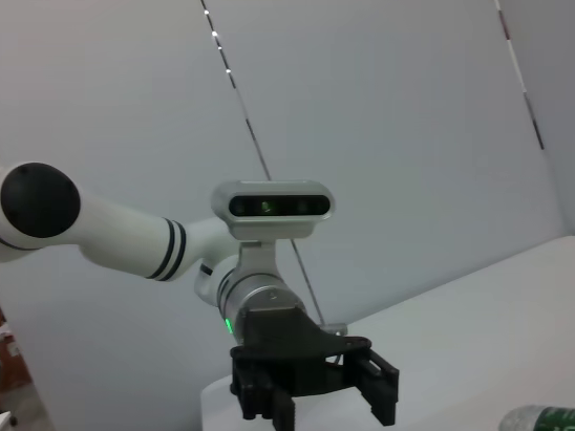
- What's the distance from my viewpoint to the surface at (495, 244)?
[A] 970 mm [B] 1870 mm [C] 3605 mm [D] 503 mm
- A
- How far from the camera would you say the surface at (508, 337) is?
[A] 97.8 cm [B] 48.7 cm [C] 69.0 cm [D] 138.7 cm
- C
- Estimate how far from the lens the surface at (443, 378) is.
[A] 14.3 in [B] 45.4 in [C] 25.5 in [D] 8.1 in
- C
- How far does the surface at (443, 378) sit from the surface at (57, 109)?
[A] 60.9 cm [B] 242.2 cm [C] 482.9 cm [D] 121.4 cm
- A
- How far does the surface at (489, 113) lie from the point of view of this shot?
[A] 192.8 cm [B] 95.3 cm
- B
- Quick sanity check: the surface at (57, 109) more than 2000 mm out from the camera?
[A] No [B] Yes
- A
